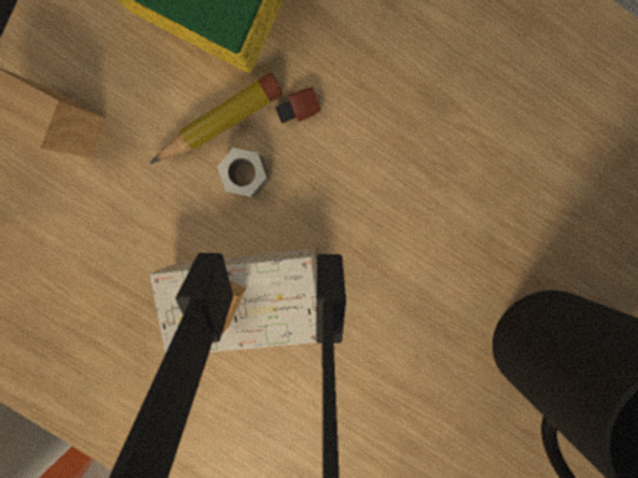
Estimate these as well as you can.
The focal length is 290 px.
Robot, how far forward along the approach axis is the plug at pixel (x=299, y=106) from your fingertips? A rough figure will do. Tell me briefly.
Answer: About 144 millimeters along the axis.
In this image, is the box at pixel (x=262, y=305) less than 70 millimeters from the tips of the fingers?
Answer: No
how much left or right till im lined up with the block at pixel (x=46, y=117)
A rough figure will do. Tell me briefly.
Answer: 161 millimeters to the left.
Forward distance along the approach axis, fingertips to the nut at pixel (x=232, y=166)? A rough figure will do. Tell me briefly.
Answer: 124 millimeters ahead.
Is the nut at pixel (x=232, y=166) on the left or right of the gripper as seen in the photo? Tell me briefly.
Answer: Hmm, left.
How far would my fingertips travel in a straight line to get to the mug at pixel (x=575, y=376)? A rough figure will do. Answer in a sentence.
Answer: It's 179 millimeters.
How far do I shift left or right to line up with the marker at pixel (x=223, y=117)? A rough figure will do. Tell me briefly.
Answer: From here, 51 millimeters to the left.
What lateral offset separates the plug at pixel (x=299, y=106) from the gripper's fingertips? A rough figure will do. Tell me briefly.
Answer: 4 millimeters to the right, approximately.
